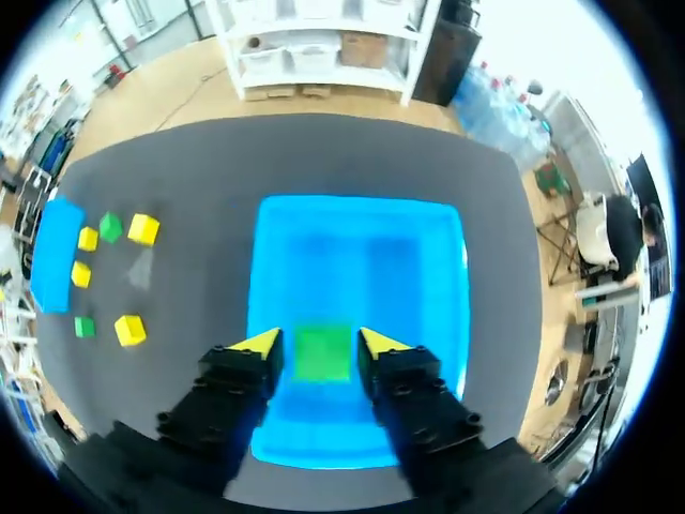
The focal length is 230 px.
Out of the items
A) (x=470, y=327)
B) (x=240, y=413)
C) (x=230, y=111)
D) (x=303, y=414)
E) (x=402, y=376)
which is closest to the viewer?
(x=240, y=413)

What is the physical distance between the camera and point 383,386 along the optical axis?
0.254 ft

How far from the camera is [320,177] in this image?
259 mm

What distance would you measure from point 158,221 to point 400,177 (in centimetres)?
32.8

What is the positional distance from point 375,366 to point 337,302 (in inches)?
5.19

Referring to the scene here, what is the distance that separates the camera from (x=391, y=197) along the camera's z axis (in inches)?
9.96

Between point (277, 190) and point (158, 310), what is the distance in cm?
21.5

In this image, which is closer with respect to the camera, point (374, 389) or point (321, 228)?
point (374, 389)

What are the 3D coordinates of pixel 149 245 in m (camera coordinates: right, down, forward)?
(-0.247, -0.006, 0.239)

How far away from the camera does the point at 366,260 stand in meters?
0.229

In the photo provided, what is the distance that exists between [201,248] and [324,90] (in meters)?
1.362

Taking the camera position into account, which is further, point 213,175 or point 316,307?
point 213,175

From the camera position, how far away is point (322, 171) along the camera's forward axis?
0.261 meters

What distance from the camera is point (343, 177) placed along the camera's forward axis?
25.9 centimetres

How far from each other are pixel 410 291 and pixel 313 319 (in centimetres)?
10.3

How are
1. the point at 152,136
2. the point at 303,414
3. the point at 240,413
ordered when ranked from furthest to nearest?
1. the point at 152,136
2. the point at 303,414
3. the point at 240,413

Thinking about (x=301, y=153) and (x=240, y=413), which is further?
(x=301, y=153)

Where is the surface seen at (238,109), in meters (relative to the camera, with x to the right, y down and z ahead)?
(-0.600, -0.925, 1.194)

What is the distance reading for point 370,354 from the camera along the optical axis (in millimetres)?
98

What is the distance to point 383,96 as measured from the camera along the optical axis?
1213 millimetres

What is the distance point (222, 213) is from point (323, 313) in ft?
0.542

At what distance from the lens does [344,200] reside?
173 millimetres

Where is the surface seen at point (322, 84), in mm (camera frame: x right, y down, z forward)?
(-43, -1068, 1170)
